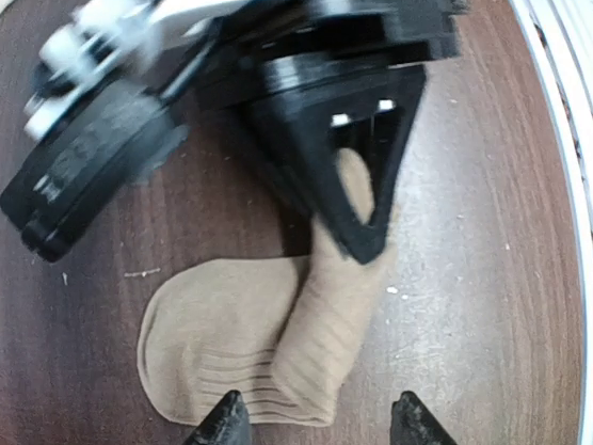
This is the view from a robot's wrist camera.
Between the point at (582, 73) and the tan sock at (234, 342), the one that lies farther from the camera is the point at (582, 73).
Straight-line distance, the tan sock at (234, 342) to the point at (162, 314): 1.4 inches.
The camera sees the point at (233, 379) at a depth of 6.0 inches.
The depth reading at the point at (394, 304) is 6.3 inches.
